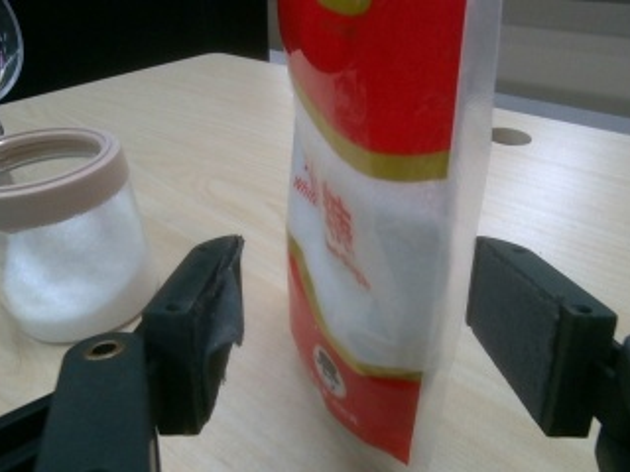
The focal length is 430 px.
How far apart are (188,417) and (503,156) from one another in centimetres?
39.3

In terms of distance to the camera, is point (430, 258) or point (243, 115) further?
point (243, 115)

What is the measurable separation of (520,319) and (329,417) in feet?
0.436

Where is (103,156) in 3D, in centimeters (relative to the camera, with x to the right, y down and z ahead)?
(-10.1, -3.8, 20.3)

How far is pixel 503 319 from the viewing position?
8.8cm

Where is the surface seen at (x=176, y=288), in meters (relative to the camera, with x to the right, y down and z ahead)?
(-0.025, 0.009, 0.075)

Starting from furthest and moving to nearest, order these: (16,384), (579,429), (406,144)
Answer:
1. (16,384)
2. (406,144)
3. (579,429)

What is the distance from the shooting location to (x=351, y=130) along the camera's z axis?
0.107 meters

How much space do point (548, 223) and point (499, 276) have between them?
25.7 cm

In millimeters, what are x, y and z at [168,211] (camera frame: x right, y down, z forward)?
(-114, -19, 332)

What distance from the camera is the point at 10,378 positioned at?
20.9cm

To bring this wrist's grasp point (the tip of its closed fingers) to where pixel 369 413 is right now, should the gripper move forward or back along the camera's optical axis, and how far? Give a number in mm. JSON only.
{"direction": "forward", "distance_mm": 45}

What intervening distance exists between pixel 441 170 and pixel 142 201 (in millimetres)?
301

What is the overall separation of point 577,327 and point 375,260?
59 mm

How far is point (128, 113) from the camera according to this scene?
19.88 inches

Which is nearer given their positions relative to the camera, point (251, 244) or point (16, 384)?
point (16, 384)

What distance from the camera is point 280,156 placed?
1.322ft

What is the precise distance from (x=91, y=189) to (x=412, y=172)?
0.154 m

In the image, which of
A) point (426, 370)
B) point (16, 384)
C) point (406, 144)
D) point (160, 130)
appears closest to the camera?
point (406, 144)

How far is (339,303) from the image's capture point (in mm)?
145

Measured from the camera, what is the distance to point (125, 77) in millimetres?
622

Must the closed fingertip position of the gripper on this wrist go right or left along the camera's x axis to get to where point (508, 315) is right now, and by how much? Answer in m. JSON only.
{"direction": "right", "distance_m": 0.030}

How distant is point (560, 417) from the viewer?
7.4 centimetres

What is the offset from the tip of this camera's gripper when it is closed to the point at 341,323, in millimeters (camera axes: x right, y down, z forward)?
(0, 21, 34)

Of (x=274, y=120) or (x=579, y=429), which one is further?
(x=274, y=120)

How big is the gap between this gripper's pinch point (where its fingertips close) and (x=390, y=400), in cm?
6.2

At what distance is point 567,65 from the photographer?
1.048 meters
